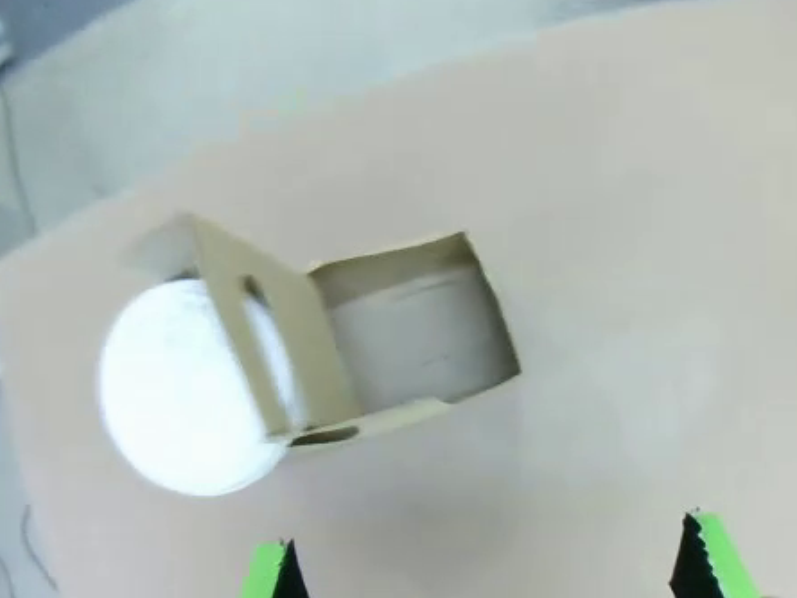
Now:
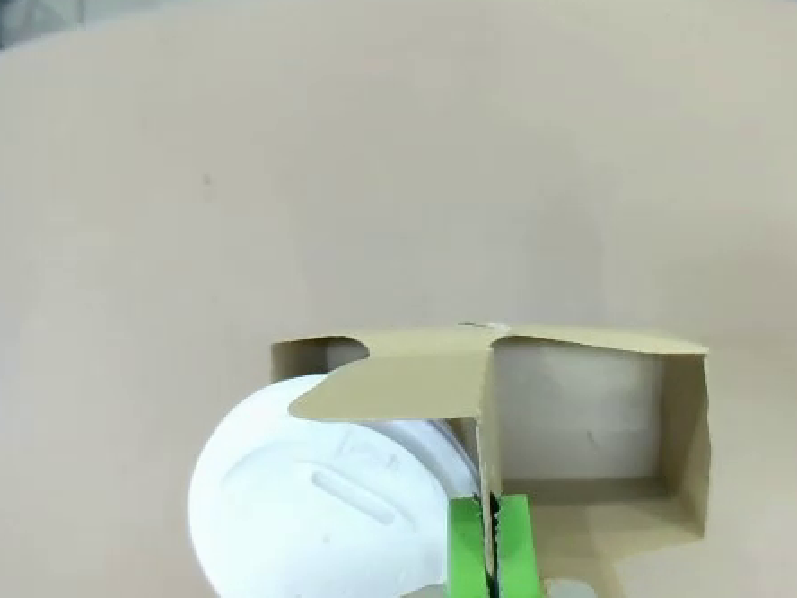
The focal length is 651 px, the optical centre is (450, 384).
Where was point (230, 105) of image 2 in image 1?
[370, 232]
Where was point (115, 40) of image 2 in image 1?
[183, 194]
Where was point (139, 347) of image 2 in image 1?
[363, 532]
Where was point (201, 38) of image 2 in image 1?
[298, 167]
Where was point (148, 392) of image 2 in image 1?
[393, 576]
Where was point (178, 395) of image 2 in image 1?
[433, 568]
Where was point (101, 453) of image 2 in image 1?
out of view
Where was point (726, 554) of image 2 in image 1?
out of view
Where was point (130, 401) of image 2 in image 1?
[373, 593]
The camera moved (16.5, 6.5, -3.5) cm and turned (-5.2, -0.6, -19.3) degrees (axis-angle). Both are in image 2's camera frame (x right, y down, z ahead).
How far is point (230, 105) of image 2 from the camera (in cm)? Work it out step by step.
Same point in image 1: (370, 232)
Lens distortion: too large to triangulate
Depth by eye ≈ 45.8 cm
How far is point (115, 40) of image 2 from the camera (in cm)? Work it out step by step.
Same point in image 1: (183, 194)
Lens distortion: too large to triangulate
Depth by eye ≈ 46.7 cm
